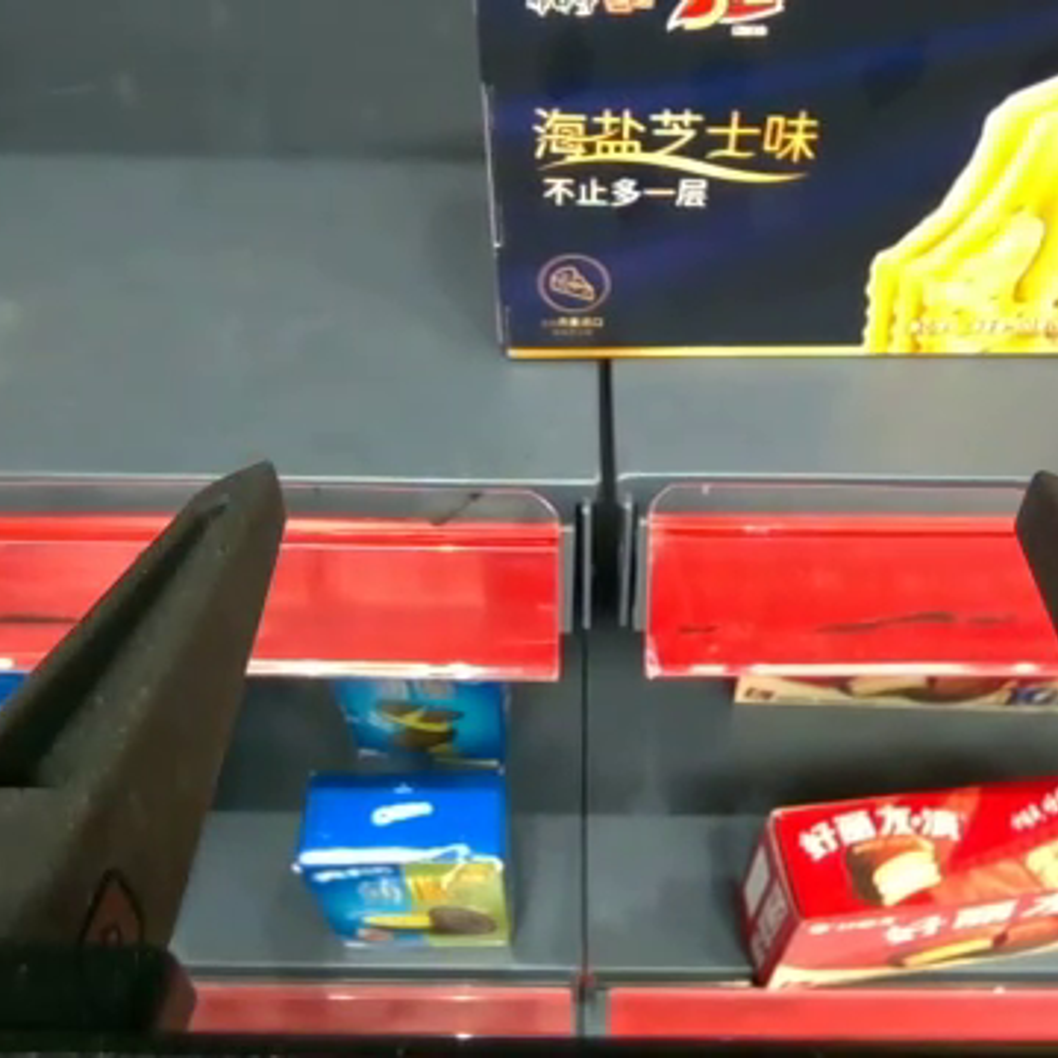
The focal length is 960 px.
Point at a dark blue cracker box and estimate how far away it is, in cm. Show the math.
Position in the image: (401, 862)
Edges: (298, 859), (506, 859)
Size in pixels = 506 - 298 = 208 px
True size ≈ 9.6 cm
Depth = focal length · true size / size in pixels = 960 · 9.6 / 208 = 44.3 cm
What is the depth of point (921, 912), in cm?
45.3
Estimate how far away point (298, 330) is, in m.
0.253
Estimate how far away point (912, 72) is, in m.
0.187
